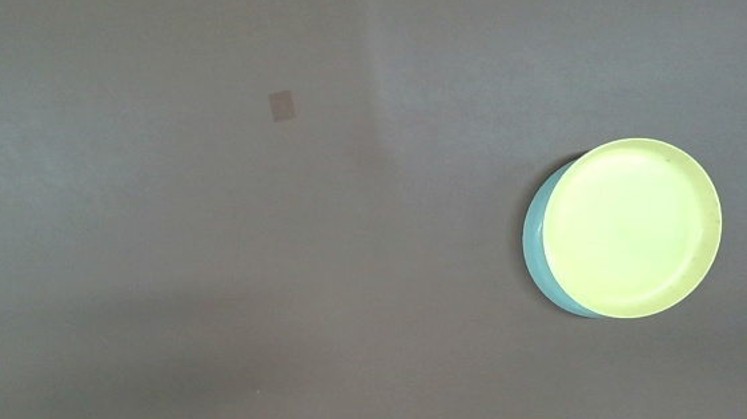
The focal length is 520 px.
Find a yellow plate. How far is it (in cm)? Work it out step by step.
Pixel: (631, 229)
Endpoints: (543, 228), (721, 228)
Apparent size = 721 - 543 = 178 px
Physical size ≈ 17.6 cm
Depth = focal length · physical size / apparent size = 520 · 17.6 / 178 = 51.4 cm
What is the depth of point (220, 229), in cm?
56.3
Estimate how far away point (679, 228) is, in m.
0.53
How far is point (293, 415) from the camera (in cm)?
58.8
